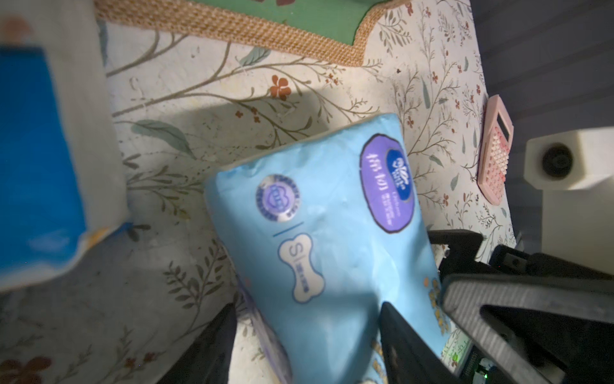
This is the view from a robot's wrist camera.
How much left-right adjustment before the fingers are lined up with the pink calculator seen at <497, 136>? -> Right by 29.7 centimeters.
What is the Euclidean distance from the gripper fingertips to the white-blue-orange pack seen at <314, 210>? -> Approximately 4.9 centimeters.
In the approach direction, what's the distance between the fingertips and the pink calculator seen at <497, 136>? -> Approximately 27.1 centimeters.
